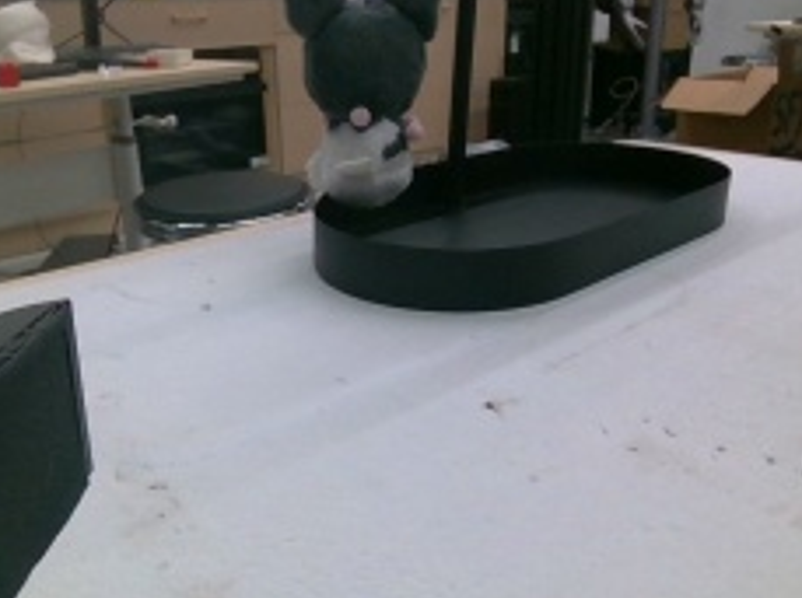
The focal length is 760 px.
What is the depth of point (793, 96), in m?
2.297
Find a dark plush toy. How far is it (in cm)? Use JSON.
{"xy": [369, 36], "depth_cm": 37.5}
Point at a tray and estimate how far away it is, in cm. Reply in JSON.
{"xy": [513, 225], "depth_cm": 46.5}
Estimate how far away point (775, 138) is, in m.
2.379
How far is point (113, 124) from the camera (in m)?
1.941
